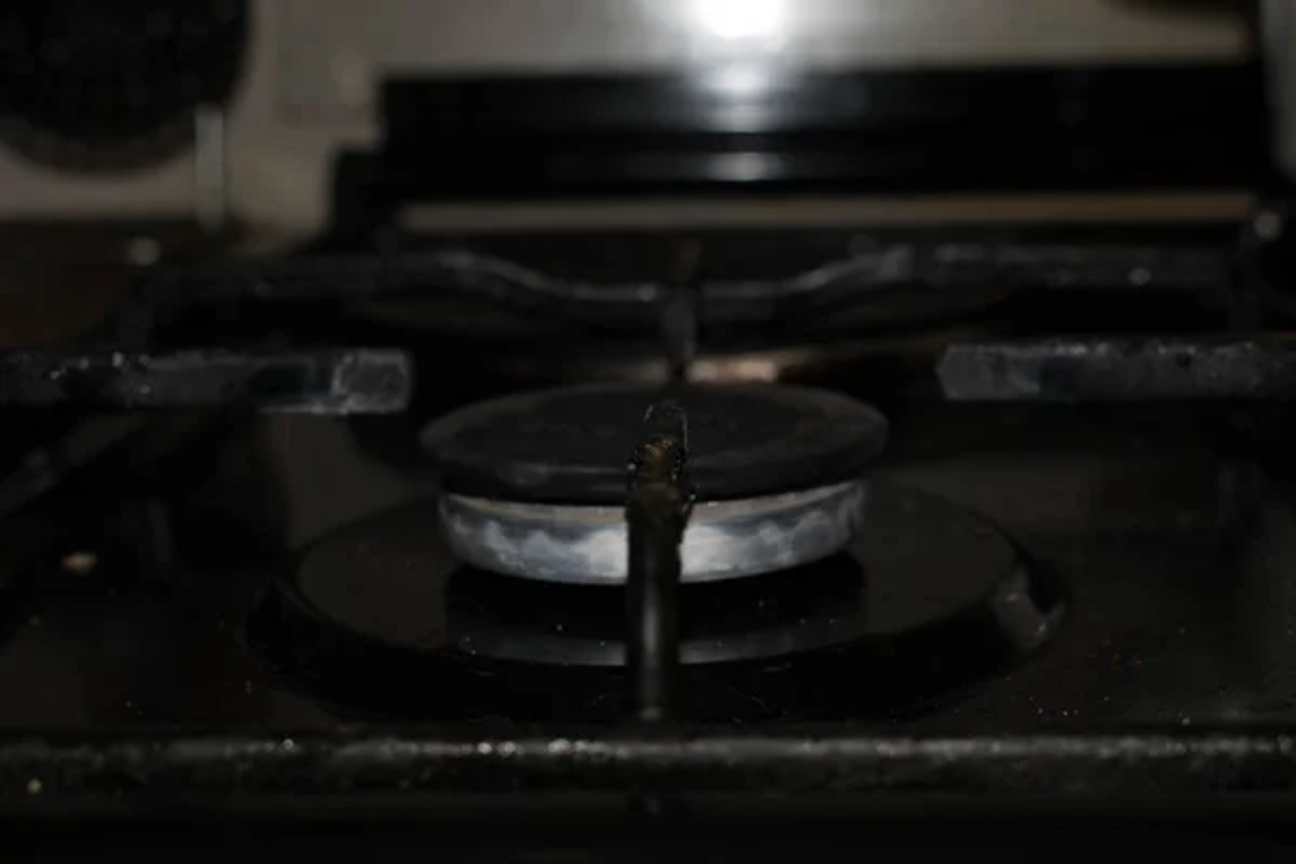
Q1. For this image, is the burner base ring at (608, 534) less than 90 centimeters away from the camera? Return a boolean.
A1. True

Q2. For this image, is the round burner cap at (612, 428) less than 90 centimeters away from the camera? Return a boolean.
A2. True

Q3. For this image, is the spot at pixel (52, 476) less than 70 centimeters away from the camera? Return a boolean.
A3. True

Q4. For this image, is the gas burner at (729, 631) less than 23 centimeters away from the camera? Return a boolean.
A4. False

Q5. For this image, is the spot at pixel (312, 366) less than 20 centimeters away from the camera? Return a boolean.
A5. False

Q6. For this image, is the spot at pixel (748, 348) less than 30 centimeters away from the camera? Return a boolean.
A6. False

